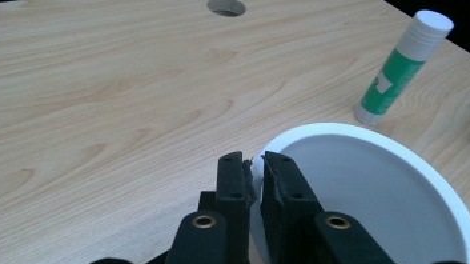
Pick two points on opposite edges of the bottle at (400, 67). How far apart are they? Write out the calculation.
True size: about 2.5 cm
Edges: (387, 57), (413, 76)
Apparent size = sqrt((413 - 387)^2 + (76 - 57)^2) = 32 px
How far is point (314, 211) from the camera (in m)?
0.075
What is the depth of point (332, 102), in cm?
28.3
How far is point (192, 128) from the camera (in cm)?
24.2
